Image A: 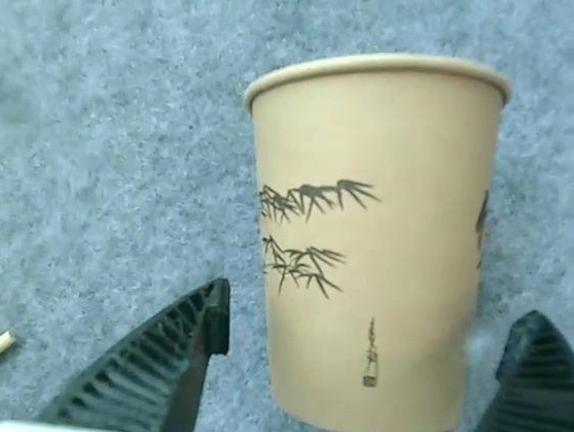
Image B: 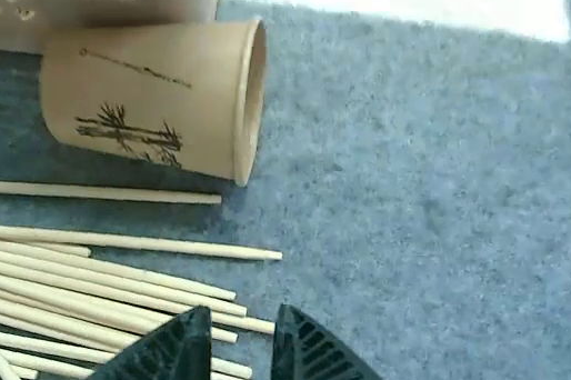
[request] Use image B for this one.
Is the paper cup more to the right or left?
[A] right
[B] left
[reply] [B]
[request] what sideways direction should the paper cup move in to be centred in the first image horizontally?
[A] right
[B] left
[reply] [B]
